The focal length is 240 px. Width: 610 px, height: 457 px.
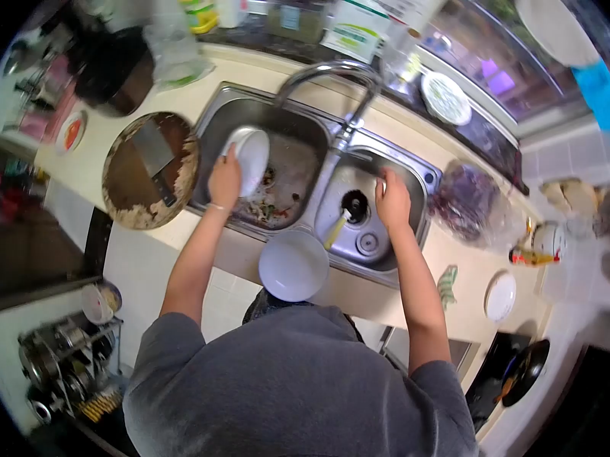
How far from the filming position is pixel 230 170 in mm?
489

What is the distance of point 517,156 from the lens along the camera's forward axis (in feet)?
1.833

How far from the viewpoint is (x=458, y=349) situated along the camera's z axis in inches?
29.62

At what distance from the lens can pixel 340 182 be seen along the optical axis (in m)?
0.783

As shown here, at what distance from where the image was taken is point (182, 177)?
523 mm

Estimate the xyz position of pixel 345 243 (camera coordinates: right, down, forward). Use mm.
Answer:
(136, 50, 776)

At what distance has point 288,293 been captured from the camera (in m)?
0.519

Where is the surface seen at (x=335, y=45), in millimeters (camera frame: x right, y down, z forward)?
(75, -493, 488)

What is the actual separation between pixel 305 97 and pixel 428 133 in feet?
1.247

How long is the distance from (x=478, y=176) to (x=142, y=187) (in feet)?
3.163

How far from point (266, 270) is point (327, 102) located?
487mm

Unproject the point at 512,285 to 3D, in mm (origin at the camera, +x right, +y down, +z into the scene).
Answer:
(821, 228, 639)

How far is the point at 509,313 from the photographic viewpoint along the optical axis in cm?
65.9

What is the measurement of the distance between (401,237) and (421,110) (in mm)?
375

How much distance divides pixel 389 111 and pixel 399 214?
357mm

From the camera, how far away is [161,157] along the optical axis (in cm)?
51.4

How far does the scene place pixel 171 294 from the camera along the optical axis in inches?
13.20
